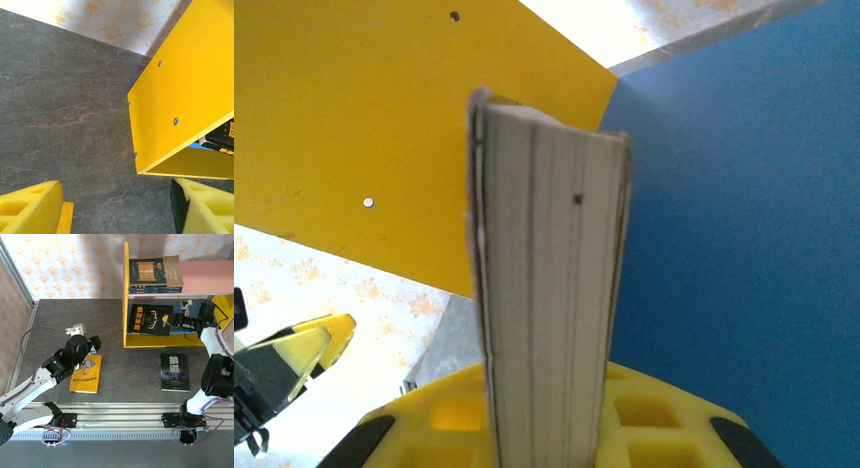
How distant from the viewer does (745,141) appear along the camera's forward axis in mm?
176

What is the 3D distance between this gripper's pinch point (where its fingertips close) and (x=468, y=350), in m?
0.620

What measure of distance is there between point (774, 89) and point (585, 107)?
0.140 meters

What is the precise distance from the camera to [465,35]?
242mm

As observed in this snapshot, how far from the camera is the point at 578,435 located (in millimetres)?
56

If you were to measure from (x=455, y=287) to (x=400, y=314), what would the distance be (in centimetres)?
69.6

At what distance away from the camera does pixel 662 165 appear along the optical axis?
21.4 centimetres

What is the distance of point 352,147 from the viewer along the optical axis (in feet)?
0.720

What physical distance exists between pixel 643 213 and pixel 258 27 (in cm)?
22.1

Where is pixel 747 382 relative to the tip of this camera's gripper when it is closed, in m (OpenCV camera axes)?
(0.067, 0.017, 0.038)

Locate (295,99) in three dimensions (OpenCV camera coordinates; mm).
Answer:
(-138, -71, 203)

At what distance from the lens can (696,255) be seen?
171mm

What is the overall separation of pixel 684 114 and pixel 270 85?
0.224m

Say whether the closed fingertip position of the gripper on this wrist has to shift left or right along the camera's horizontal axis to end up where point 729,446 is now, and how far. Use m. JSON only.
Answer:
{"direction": "right", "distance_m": 0.026}

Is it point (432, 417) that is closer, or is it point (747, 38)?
point (432, 417)

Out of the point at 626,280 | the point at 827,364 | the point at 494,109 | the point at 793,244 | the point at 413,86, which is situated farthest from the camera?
the point at 413,86

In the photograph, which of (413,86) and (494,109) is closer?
(494,109)

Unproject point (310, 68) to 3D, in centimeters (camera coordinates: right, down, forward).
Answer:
(-13.0, -8.8, 20.5)

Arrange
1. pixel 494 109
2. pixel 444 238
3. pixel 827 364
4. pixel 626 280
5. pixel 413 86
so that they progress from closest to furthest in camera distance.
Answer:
pixel 494 109 < pixel 827 364 < pixel 626 280 < pixel 413 86 < pixel 444 238

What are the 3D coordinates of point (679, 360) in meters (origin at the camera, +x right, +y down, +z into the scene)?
(0.052, 0.053, 0.155)

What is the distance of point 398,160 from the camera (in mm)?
232

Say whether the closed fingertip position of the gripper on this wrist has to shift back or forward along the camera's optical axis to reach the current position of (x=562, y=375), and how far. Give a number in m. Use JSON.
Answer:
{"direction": "back", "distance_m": 0.040}

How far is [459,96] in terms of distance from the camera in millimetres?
245

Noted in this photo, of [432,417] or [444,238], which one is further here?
[444,238]

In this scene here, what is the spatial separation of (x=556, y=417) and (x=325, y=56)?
0.233 m

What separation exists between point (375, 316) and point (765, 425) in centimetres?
87.6

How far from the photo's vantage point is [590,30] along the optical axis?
0.572 m
